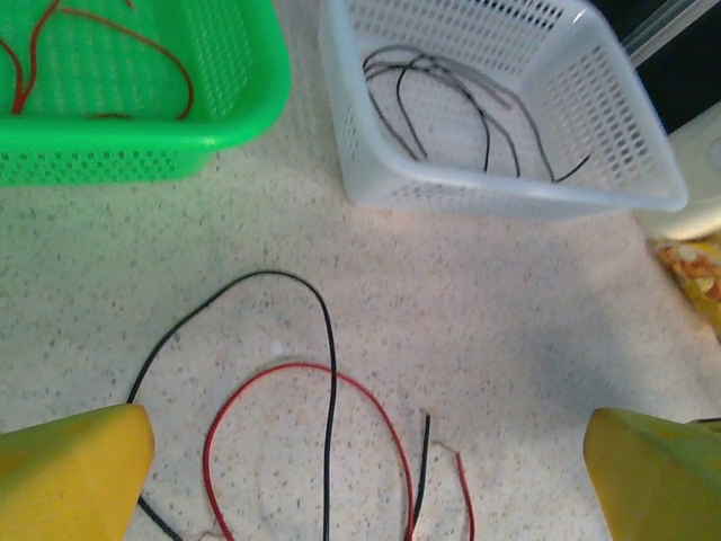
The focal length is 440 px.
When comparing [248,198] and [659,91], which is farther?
[659,91]

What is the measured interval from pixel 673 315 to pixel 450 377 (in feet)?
1.112

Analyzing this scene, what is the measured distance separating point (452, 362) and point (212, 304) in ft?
0.615

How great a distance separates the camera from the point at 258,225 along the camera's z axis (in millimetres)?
322

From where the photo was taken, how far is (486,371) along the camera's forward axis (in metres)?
0.359

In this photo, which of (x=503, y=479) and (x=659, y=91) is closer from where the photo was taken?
(x=503, y=479)

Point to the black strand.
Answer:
(332,363)

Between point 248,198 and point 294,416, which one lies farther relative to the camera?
point 248,198

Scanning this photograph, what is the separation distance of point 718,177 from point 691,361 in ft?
0.670

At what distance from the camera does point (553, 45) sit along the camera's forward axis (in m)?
0.501

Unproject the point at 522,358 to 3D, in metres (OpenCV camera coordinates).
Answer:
(0.141, 0.078, 0.381)

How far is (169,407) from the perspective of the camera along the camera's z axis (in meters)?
0.252

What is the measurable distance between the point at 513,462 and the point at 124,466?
1.051 ft

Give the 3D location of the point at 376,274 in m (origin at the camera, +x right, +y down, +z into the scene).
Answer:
(0.013, 0.004, 0.350)

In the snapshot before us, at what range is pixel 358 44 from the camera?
0.437m

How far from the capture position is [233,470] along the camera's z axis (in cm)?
25.4

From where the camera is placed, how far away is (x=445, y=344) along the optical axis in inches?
13.87

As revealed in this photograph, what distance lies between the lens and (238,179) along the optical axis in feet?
1.079
